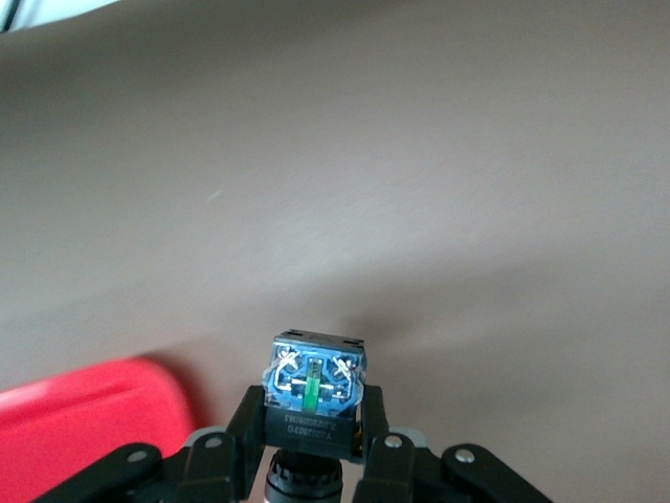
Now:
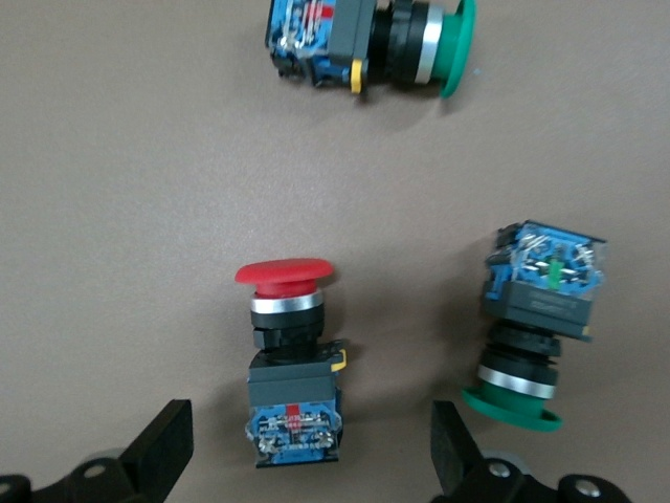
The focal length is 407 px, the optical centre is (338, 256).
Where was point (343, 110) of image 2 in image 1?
out of view
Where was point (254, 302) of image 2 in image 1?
out of view
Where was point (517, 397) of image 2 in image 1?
out of view
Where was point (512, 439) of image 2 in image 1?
out of view
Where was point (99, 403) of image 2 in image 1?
out of view
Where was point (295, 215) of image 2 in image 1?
out of view
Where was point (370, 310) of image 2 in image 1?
out of view
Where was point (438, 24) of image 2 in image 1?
out of view
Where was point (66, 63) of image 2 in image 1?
[543, 341]
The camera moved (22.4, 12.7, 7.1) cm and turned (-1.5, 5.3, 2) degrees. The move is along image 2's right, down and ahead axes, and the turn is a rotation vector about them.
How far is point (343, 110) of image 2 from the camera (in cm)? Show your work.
Match in image 1: out of view, so can't triangulate
Depth: about 18.3 cm
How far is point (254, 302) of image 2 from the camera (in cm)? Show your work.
Match in image 1: out of view, so can't triangulate
Depth: about 15.9 cm
